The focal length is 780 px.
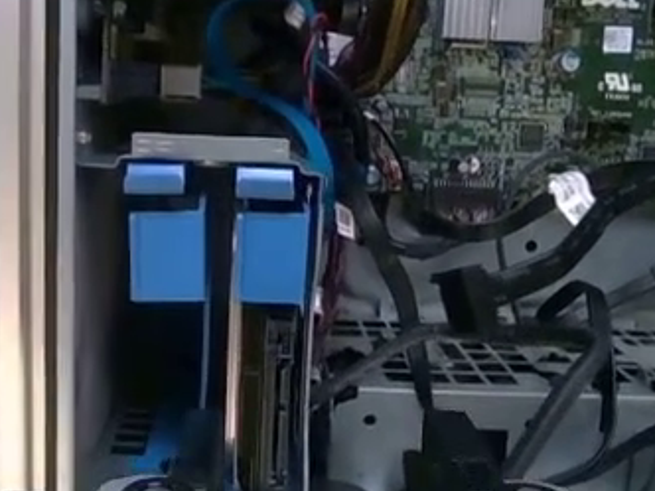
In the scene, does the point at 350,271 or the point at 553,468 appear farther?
the point at 350,271

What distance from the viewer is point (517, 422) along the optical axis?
0.995ft

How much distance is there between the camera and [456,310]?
175 millimetres

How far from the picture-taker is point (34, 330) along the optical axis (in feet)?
1.252

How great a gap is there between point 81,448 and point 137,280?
5.8cm

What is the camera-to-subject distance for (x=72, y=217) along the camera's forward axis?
0.674ft

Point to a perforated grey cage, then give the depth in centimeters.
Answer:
(515, 353), 34.0 centimeters

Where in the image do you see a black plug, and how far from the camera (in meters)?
(456, 298), 0.174 meters

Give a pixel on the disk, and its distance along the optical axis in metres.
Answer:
(267, 407), 0.238 metres

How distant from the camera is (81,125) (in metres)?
0.218

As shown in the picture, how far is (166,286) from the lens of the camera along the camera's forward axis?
0.222m

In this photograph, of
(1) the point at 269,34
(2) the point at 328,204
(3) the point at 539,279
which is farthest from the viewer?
(1) the point at 269,34

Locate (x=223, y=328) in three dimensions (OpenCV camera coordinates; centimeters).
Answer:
(-3.5, 2.7, 25.9)

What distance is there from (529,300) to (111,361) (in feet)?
0.650

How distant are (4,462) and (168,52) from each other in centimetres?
24.4

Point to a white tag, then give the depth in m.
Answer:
(573,192), 0.256 m

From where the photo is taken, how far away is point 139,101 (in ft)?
0.803

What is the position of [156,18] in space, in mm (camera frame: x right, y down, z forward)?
(-56, -74, 248)

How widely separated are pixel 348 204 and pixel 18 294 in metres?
0.200

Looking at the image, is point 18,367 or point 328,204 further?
point 18,367

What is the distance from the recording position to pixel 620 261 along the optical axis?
0.389 meters
